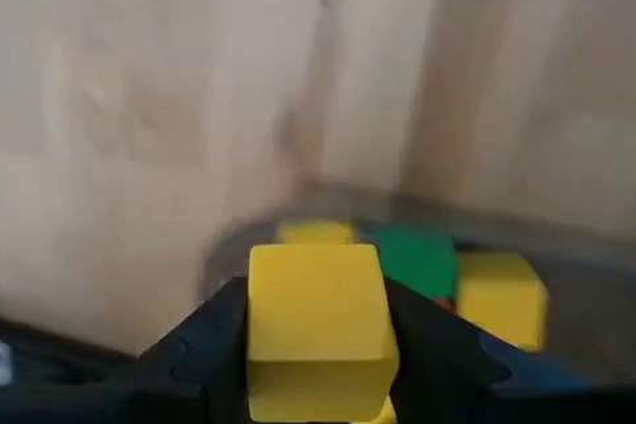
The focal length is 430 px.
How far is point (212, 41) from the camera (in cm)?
19.8
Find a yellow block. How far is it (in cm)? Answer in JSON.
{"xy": [321, 347], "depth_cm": 8.1}
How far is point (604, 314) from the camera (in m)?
0.196
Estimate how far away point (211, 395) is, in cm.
6.3
